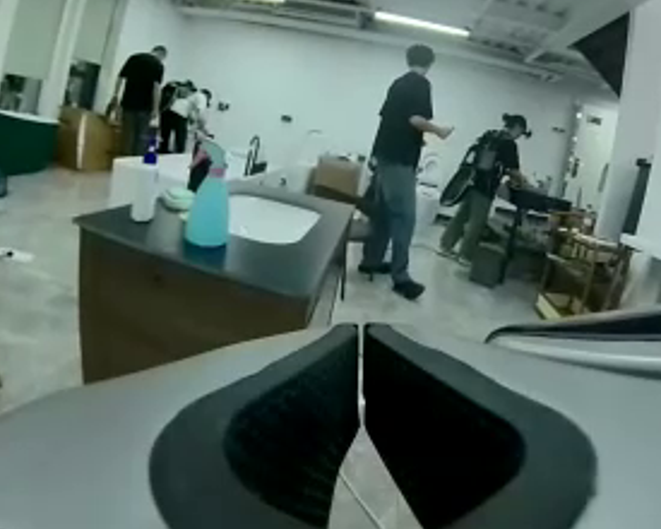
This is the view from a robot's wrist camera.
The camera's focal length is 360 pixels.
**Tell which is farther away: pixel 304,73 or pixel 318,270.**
Pixel 304,73, it's more distant.

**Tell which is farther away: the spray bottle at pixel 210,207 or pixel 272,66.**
Pixel 272,66, it's more distant.

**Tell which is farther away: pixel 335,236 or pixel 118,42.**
Pixel 118,42, it's more distant.

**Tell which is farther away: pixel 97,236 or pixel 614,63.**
Pixel 614,63, it's more distant.

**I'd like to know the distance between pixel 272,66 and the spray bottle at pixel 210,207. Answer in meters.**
Roughly 4.20 m.

